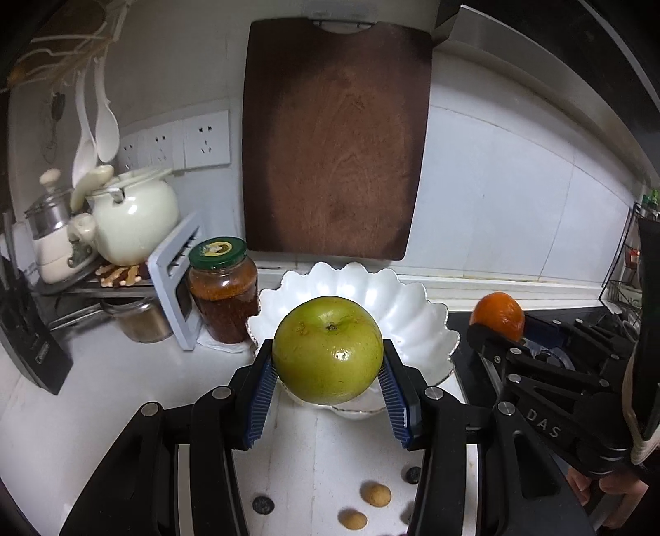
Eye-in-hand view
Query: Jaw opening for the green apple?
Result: Roughly 44 mm.
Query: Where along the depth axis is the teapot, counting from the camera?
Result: The teapot sits about 254 mm away.
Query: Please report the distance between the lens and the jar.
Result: The camera is 303 mm from the jar.
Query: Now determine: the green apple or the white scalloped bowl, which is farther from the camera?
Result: The white scalloped bowl is further away.
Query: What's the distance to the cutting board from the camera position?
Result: Maybe 315 mm.
